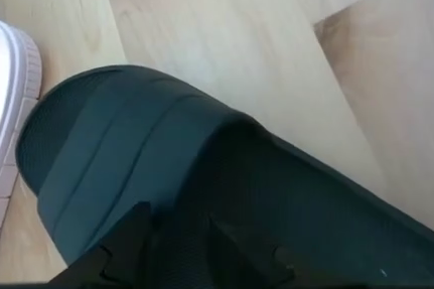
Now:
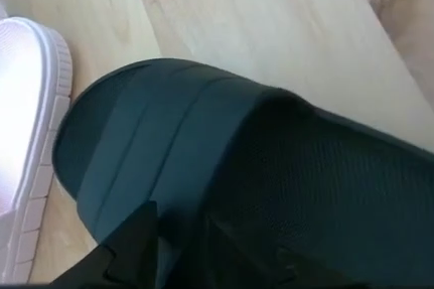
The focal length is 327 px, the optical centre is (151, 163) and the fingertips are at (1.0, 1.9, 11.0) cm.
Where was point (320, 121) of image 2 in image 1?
[276, 147]
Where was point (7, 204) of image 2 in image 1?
out of view
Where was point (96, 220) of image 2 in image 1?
[56, 221]
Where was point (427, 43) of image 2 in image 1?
[360, 73]
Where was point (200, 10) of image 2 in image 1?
[166, 25]
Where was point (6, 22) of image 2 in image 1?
out of view
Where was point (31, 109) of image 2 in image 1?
out of view
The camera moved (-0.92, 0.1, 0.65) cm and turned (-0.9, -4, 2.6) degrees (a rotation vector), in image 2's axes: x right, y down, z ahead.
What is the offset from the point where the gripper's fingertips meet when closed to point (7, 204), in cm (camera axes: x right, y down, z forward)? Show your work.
In image 1: out of view, so can't triangulate
Depth by eye ~ 22.0 cm
Right of the camera = (x - centre x) * depth / focal length = (7 - 151) * 22.0 / 327 = -9.7 cm
Down from the camera = (y - centre y) * depth / focal length = (204 - 163) * 22.0 / 327 = 2.8 cm
Offset = (right, down, depth) - fingertips = (-9.7, 2.8, 22.0) - (1.0, 1.9, 11.0) = (-10.7, 0.9, 11.0) cm
Would closing now pinch that exact spot? no
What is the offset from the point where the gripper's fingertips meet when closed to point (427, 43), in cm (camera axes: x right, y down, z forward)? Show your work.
In image 1: (360, 73)
Lens distortion: small
With the camera's turn undone = (360, 73) rotated by (0.9, 4, -2.6) degrees = (390, 52)
Parallax in x = 390 - 427 = -37 px
Pixels from centre = 390 - 151 = 239 px
Depth = (focal length * move right - pixels from centre * move ahead) / parallax = (327 * (-0.92) - 239 * 0.65) / (-37) = (-300.84 - 155.35) / (-37) = -456.19 / (-37) = 12.3 cm
Right of the camera = (x - centre x) * depth / focal length = (427 - 151) * 12.3 / 327 = 10.4 cm
Down from the camera = (y - centre y) * depth / focal length = (43 - 163) * 12.3 / 327 = -4.5 cm
Offset = (right, down, depth) - fingertips = (10.4, -4.5, 12.3) - (1.0, 1.9, 11.0) = (9.4, -6.4, 1.3) cm
Would closing now pinch that exact spot? no
